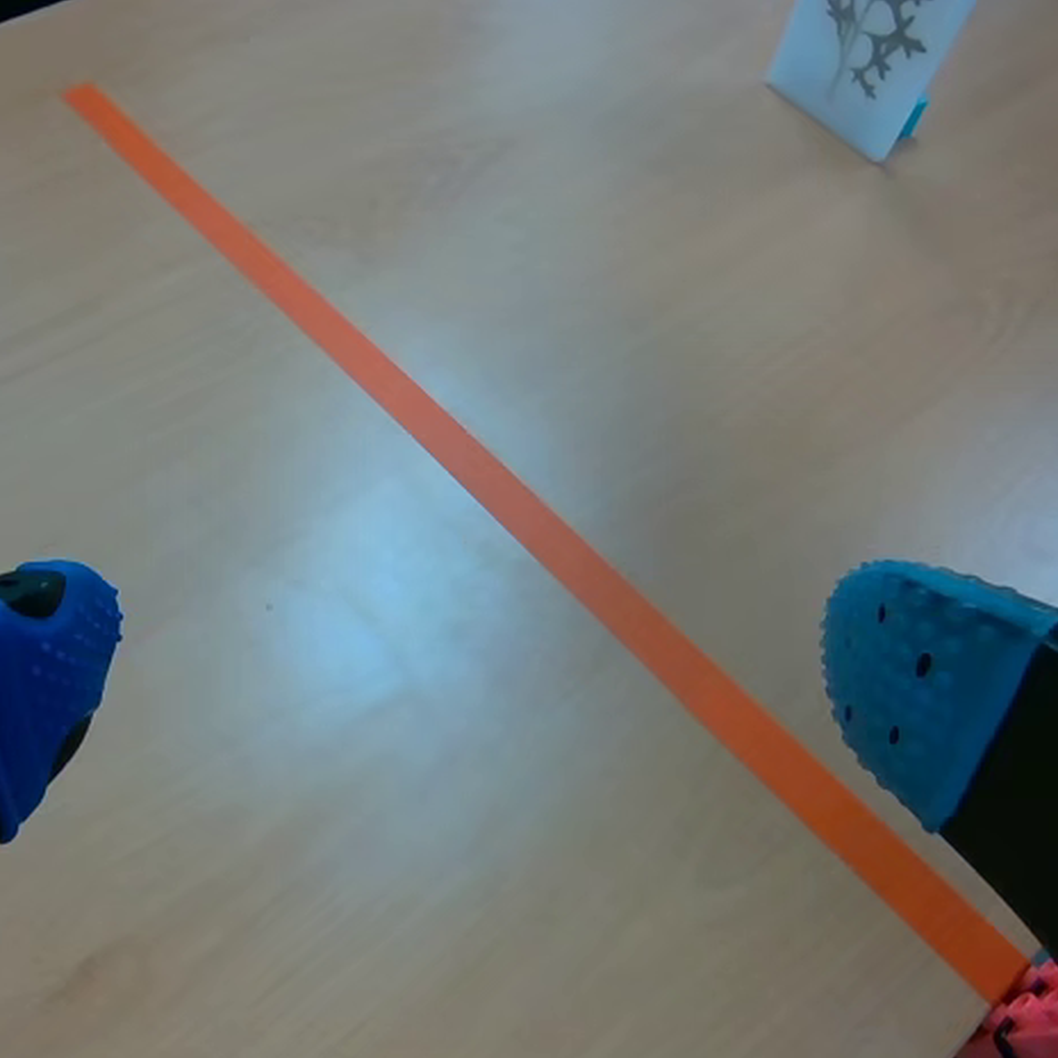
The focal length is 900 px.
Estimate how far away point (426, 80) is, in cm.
47.4
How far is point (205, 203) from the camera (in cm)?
43.1
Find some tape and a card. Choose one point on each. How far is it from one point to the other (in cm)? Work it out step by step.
Tape: at (531, 524), depth ≈ 34.1 cm
Card: at (865, 62), depth ≈ 43.7 cm
Gap across the image ≈ 29.4 cm
Depth gap = 43.7 - 34.1 = 9.6 cm
Total distance = √(gap across the image² + depth gap²) = √(29.4² + 9.6²) = 30.9 cm
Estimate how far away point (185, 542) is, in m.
0.338
